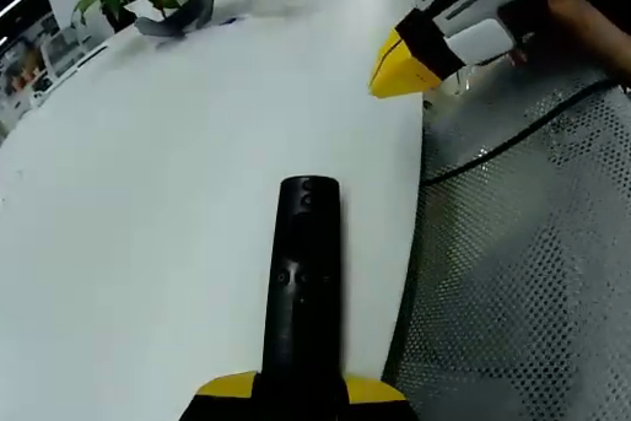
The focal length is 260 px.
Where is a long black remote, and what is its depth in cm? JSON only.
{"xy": [298, 382], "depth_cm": 10.1}
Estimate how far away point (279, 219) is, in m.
0.135
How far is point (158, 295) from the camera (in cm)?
14.4
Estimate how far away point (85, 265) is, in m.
0.153
